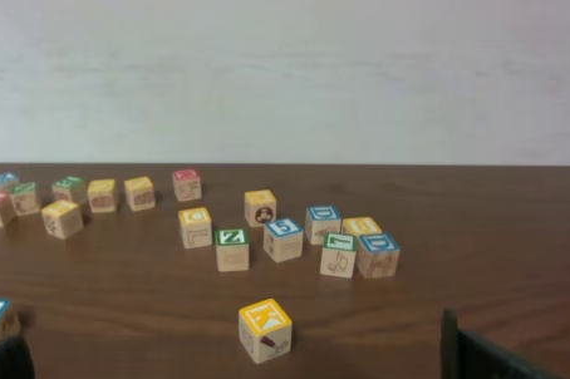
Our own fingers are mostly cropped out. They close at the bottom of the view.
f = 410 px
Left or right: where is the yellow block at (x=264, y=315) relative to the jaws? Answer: Right.
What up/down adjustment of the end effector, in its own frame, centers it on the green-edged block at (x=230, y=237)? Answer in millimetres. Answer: Down: 103 millimetres.
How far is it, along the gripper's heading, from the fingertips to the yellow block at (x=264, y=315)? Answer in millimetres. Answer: 174 millimetres.
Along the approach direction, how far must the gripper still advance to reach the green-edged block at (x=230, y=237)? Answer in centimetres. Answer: 27.8 centimetres.
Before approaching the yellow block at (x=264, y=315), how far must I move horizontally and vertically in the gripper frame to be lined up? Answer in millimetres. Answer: Right: 24 millimetres, down: 115 millimetres.
